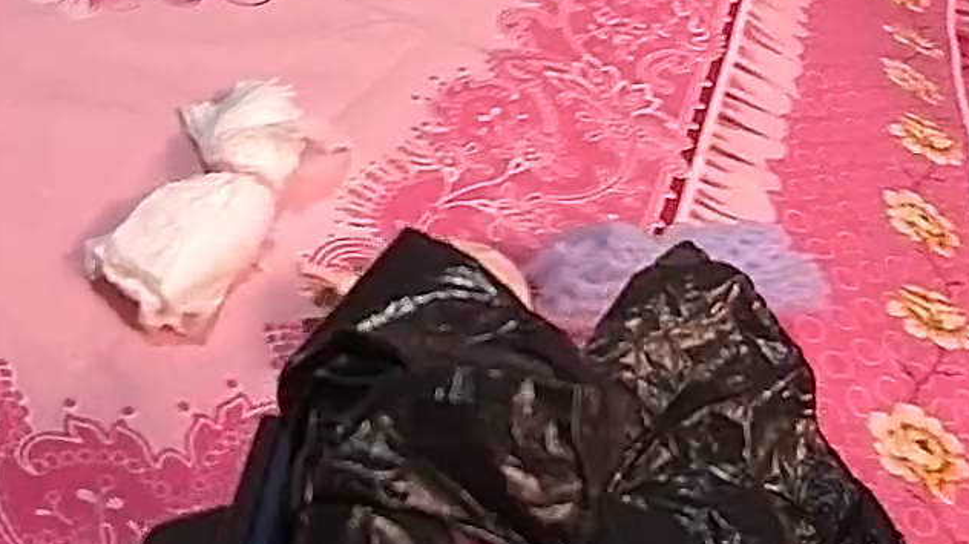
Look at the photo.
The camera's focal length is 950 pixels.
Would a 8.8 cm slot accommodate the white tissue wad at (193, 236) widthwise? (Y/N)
Y.

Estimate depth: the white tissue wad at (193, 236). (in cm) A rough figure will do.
33 cm.

